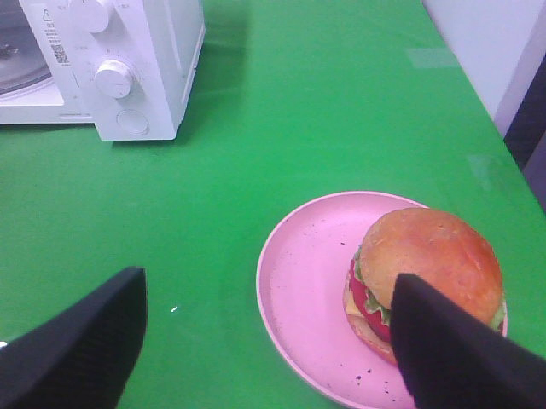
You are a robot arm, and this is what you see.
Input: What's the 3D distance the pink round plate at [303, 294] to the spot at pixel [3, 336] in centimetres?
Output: Roughly 26.7 cm.
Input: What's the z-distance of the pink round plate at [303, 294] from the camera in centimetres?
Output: Roughly 39.5 cm.
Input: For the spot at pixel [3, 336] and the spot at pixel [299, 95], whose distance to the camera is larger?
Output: The spot at pixel [299, 95].
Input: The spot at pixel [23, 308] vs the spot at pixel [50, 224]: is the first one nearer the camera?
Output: Yes.
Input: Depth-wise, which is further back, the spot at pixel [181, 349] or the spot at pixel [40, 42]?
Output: The spot at pixel [40, 42].
